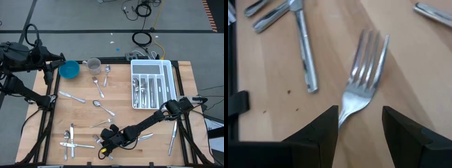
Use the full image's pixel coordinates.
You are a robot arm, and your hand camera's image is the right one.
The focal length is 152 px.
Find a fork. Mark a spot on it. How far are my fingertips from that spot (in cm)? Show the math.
Where the fingertips would meet: at (361, 110), depth ≈ 10.9 cm
Fork: at (357, 99), depth ≈ 13.5 cm
Forward = object depth − fingertip depth = 13.5 − 10.9 = 2.6 cm
Right of the fingertips ≈ -0.1 cm
Down from the fingertips ≈ -0.6 cm
Distance = √(forward² + right² + down²) = √(2.6² + (-0.1)² + (-0.6)²) = 2.7 cm
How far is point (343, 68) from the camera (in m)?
0.152
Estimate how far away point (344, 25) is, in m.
0.170
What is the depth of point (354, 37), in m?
0.160
